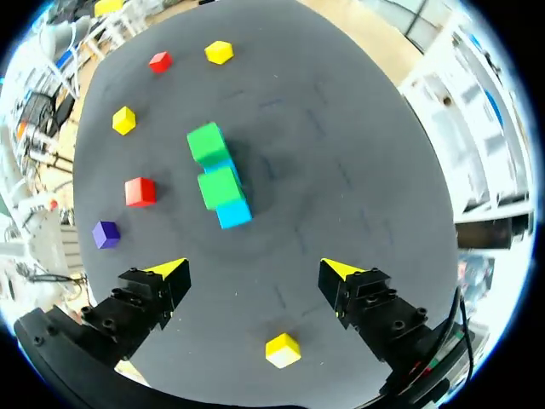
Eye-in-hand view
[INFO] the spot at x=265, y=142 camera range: 0.211 meters
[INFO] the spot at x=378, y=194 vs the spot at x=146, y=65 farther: The spot at x=146, y=65
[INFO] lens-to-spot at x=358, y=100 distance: 0.216 meters
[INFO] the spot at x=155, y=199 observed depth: 0.206 meters
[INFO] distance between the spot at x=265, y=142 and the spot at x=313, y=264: 0.154 meters
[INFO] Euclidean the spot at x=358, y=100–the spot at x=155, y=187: 0.318 meters
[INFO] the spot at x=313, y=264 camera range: 0.188 meters
